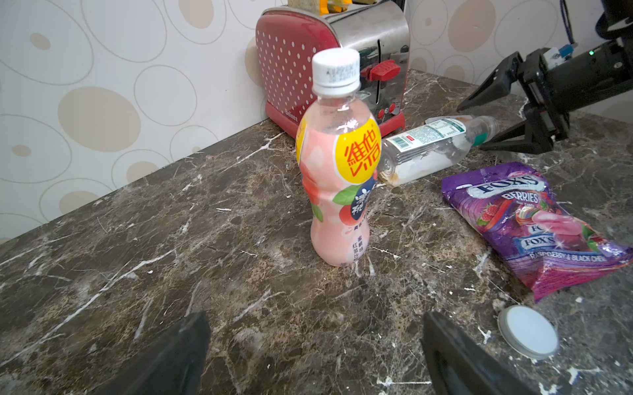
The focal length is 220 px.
Q1. Determine the vertical component, in the gripper camera image, of the bottle at column 339, row 132's offset from the gripper's pointing line. (in cm)
A1. 5.7 cm up

Q2. Determine the vertical component, in the gripper camera image, of the yellow-red label at column 357, row 151's offset from the gripper's pointing line. (in cm)
A2. 4.5 cm up

Q3. Determine the vertical component, in the gripper camera image, of the white cap at column 335, row 62's offset from the gripper's pointing line. (in cm)
A3. 9.5 cm up

Q4. Do we move right or left to line up with the bottle at column 339, row 132?
A4. right

Q5. How much distance separates the camera from the white cap at column 335, row 62 in cm?
A5. around 12.9 cm

Q6. how much further does the gripper need to advance to be level with the yellow-red label at column 357, row 151
(in cm)
A6. around 8.6 cm

Q7. Relative to my fingertips, how far to the side is the white cap at column 335, row 62 in cm?
A7. 1.2 cm right

Q8. Robot, how far forward along the gripper's axis is the bottle at column 339, row 132 from your fingertips in cm?
A8. around 8.8 cm

